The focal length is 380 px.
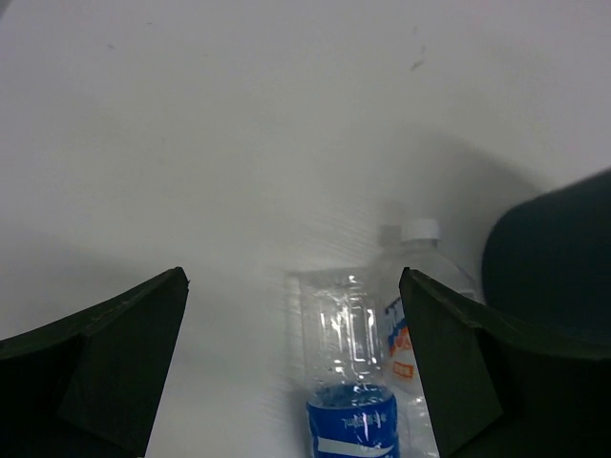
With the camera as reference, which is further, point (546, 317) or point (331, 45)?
point (331, 45)

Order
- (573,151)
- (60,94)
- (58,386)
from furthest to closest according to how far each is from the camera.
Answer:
(573,151), (60,94), (58,386)

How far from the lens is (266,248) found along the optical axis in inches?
12.27

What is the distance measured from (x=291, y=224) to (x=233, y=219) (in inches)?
1.92

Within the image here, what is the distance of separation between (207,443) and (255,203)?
0.188m

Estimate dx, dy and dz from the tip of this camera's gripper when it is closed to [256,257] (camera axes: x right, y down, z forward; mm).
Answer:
(-37, 4, 160)

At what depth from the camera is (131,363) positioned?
0.338 feet

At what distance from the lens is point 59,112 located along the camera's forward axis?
0.977 feet

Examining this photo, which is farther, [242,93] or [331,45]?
[331,45]

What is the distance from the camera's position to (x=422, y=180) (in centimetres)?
35.2

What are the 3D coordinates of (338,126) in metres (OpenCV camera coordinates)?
(0.027, -0.095, 0.345)

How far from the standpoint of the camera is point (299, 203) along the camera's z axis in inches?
12.77

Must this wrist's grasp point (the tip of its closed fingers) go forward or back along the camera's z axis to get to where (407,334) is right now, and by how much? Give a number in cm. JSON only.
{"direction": "forward", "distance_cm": 11.9}

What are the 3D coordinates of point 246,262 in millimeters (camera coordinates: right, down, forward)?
(-51, 27, 306)

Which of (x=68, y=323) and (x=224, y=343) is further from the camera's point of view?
(x=224, y=343)

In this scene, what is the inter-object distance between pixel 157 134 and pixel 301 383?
0.236 metres

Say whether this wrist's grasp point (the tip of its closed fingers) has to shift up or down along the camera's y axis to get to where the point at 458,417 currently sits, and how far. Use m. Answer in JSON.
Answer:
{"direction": "down", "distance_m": 0.030}

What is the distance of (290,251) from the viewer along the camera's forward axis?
315 mm

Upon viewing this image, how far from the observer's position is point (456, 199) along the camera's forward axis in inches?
14.02

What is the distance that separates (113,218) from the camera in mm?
292

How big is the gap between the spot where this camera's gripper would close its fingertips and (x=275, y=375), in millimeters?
176

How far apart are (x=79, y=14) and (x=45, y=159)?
131 millimetres

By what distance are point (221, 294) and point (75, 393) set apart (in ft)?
0.725

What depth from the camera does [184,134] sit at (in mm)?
315

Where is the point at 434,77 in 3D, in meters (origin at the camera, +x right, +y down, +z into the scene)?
(0.127, -0.153, 0.376)

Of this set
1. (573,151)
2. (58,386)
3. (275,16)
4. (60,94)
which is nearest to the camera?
(58,386)

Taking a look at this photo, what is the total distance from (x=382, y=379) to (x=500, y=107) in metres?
0.297
